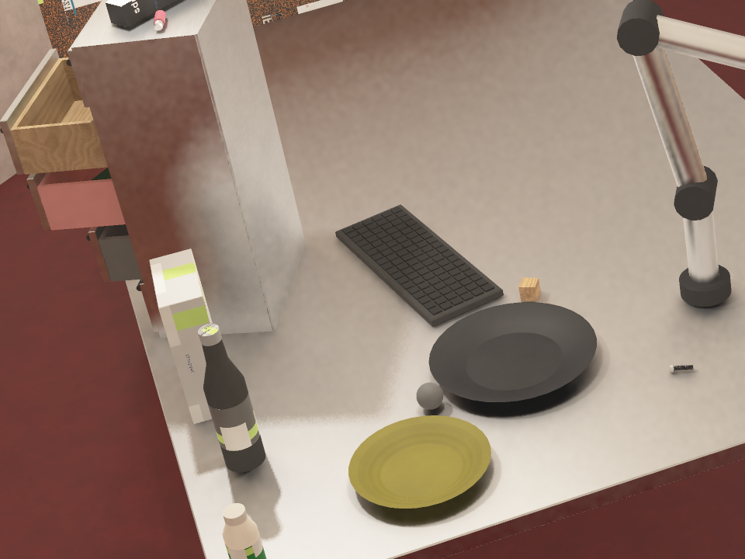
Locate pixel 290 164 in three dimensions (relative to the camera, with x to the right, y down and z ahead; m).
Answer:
(-0.154, -0.217, 3.257)

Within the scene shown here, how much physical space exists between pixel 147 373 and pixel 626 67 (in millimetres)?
1386

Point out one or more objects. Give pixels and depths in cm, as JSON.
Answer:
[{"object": "cube", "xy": [529, 289], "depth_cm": 270.9}, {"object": "bottle", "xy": [230, 405], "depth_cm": 242.9}]

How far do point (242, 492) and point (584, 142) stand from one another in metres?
1.030

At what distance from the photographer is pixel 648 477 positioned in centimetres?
232.7

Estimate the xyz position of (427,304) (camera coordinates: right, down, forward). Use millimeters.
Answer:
(88, 40, 2737)

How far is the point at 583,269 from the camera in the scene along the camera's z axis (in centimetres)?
276.8

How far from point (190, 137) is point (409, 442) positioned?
571 millimetres

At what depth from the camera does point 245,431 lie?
2458 millimetres

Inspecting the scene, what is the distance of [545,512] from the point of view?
7.575 feet

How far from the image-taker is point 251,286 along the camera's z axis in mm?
2745

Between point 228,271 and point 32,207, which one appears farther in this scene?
point 32,207

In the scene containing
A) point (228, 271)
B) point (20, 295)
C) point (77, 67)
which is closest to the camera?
point (77, 67)

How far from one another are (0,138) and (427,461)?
2.869 m

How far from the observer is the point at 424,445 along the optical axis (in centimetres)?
245.9

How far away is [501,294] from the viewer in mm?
2745

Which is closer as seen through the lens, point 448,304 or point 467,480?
point 467,480

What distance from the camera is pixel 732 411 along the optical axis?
240.1cm
